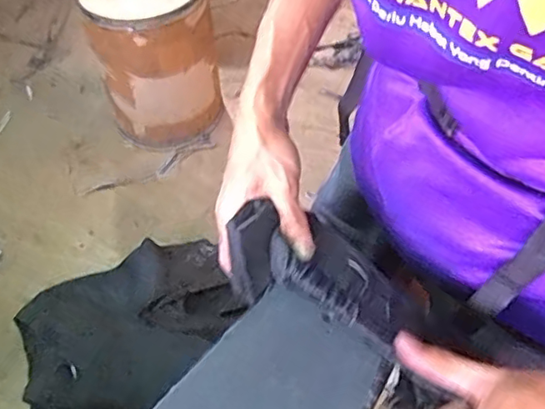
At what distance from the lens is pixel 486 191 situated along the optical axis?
16.35 inches

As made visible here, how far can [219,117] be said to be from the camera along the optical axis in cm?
177.2

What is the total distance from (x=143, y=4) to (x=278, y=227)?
41.93 inches

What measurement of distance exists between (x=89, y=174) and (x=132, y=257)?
0.513 m

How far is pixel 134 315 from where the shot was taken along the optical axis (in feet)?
3.799

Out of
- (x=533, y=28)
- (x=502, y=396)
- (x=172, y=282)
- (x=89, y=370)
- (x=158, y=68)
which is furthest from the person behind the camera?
(x=158, y=68)

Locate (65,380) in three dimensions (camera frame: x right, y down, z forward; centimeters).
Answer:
(-37.7, 31.7, 103.5)

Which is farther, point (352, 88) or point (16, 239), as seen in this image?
point (16, 239)

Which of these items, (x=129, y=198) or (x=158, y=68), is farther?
(x=129, y=198)

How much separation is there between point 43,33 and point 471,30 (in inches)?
79.66

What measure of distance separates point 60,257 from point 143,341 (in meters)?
0.491

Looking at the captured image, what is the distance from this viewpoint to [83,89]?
5.890 ft

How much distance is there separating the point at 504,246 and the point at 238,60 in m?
1.472

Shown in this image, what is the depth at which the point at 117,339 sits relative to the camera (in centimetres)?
111.9

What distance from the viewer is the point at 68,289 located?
1152 millimetres

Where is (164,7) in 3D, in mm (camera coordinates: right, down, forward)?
(-266, -483, 1364)

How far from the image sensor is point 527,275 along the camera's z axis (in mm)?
416

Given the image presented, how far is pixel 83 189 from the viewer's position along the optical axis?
164.1 cm

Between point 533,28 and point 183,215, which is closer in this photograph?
point 533,28

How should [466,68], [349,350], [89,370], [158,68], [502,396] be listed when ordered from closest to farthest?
[466,68] < [502,396] < [349,350] < [89,370] < [158,68]

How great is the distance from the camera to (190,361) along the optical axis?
118.1 cm

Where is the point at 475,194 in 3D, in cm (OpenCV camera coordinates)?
(14.8, -0.8, 42.4)

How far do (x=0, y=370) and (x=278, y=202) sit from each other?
3.798ft
